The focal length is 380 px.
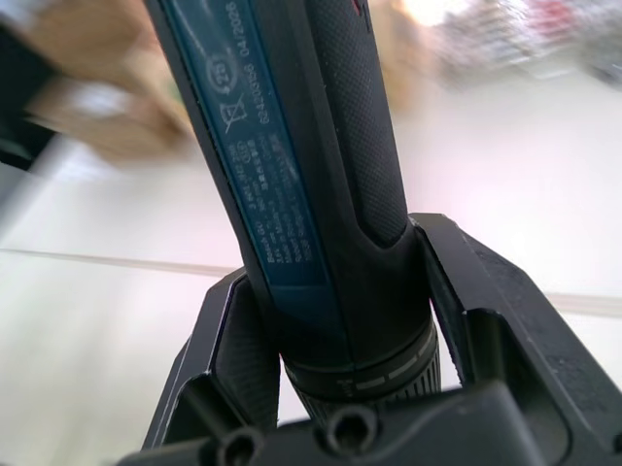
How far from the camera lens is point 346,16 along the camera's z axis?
0.06m

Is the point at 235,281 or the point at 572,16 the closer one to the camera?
the point at 235,281

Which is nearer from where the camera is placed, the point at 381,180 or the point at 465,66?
the point at 381,180

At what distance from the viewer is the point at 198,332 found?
0.07m

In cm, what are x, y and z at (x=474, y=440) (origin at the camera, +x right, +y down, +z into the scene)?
(1.9, 2.4, 4.3)

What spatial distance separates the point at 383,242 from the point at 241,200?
0.03 metres

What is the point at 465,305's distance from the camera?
0.190ft

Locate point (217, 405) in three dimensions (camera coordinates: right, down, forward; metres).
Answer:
(-0.015, 0.028, 0.060)

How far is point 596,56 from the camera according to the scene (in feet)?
1.06

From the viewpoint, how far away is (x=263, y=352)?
0.07 m

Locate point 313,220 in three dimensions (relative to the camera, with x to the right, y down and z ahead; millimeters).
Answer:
(0, -1, 61)

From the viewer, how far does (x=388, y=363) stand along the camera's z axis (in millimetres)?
73

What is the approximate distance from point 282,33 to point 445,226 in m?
0.05

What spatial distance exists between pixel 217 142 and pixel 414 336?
5.2cm

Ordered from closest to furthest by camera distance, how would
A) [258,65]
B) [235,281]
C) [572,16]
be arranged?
[258,65], [235,281], [572,16]

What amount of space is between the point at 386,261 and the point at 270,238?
21mm

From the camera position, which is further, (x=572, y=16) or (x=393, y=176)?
(x=572, y=16)

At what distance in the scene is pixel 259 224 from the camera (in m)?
0.06

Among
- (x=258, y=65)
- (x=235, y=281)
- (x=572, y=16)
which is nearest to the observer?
(x=258, y=65)

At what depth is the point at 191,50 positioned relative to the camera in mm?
57

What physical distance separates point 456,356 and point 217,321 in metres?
0.04

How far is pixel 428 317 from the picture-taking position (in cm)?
7.7

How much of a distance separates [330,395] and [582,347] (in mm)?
44
